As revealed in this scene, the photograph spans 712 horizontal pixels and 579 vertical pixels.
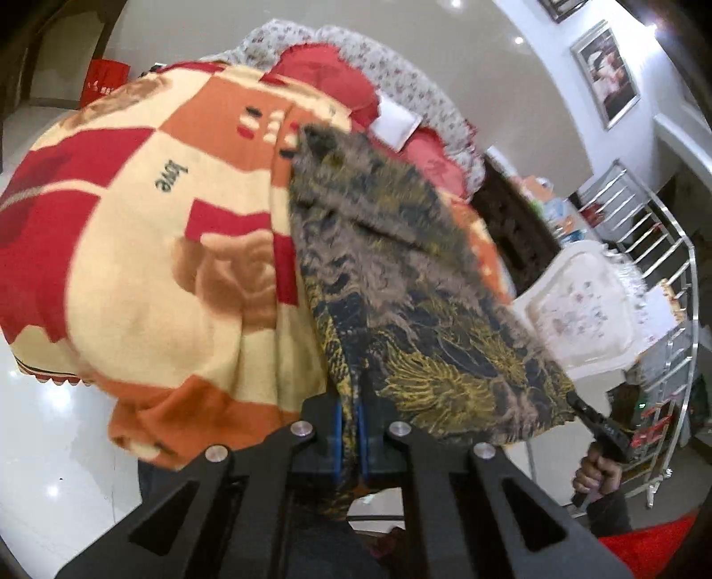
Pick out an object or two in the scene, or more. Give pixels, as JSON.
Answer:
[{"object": "dark patterned garment", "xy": [413, 285]}]

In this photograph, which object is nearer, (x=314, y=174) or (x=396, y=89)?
(x=314, y=174)

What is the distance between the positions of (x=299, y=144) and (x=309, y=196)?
0.145 meters

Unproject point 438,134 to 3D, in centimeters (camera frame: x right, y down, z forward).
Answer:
(45.1, -80.3, 105.6)

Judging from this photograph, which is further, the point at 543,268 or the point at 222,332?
the point at 543,268

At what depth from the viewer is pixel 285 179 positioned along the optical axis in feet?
1.121

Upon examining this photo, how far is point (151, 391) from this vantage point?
12.5cm

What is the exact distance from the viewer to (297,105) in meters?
0.431

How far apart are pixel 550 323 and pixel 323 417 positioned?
101.3 centimetres

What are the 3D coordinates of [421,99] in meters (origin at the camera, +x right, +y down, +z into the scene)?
(0.345, -0.914, 0.931)

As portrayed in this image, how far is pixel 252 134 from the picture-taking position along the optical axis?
335 mm

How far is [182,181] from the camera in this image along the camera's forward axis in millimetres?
223

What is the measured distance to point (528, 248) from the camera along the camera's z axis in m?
1.144

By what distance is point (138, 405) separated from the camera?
0.117 m

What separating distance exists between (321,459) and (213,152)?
1.124 ft

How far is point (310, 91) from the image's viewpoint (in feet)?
1.740

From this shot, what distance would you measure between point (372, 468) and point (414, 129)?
1.245m

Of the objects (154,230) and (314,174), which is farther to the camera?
(314,174)
